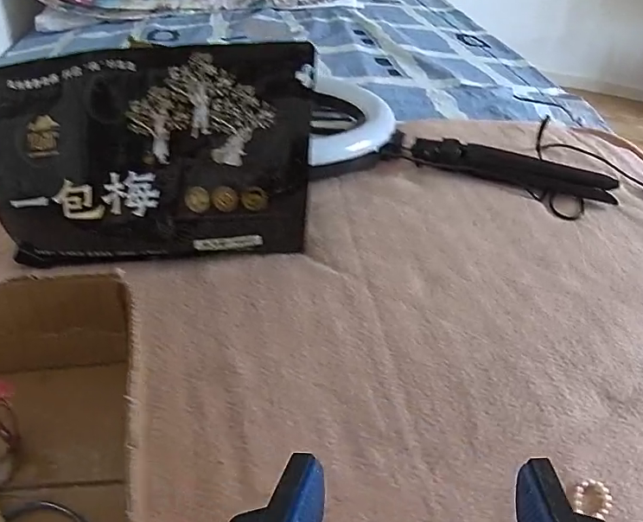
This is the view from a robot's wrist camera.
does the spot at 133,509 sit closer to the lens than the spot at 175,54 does yes
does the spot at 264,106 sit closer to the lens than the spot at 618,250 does yes
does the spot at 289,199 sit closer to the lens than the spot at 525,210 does yes
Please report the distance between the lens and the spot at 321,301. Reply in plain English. The estimated depth of the spot at 321,301 from the camera is 35.6 cm.
